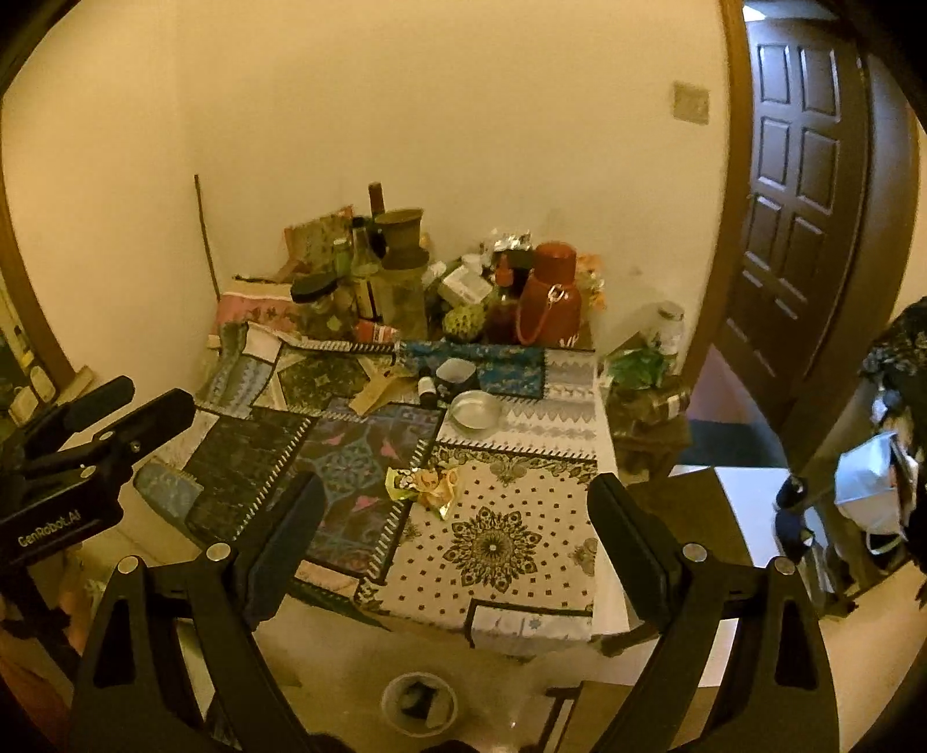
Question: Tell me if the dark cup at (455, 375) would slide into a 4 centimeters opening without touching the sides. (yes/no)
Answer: no

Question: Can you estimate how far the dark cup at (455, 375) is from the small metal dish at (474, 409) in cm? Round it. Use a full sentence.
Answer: The distance from the small metal dish at (474, 409) to the dark cup at (455, 375) is 6 centimeters.

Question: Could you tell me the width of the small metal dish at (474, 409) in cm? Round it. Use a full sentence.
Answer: The real width of the small metal dish at (474, 409) is roughly 7 centimeters.

